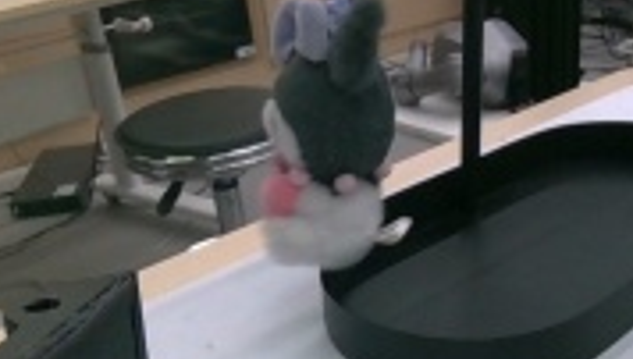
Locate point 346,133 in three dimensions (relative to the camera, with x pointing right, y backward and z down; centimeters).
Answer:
(1.5, -34.9, -2.0)

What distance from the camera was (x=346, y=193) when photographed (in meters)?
0.361

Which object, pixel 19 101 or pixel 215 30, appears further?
pixel 215 30

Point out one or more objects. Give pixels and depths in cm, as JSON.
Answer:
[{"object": "black oval tray", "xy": [542, 254], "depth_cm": 42.3}, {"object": "small grey plush keychain", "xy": [328, 133], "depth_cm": 35.0}]

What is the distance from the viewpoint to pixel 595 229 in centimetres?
44.2

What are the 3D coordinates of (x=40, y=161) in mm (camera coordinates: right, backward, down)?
(-794, -2431, -43)

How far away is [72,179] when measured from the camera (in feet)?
7.411

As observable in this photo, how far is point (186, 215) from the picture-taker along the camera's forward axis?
205.6 centimetres

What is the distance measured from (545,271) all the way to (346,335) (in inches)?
5.01

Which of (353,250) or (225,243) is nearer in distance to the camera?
(353,250)

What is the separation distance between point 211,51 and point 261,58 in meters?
0.188

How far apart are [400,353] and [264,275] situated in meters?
0.138

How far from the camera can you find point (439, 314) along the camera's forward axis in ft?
1.236

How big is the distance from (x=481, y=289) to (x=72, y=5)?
1256 mm

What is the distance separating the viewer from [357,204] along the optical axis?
0.363m

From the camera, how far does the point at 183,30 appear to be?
2919mm

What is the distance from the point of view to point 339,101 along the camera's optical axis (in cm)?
34.6

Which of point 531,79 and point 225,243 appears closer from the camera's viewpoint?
point 225,243
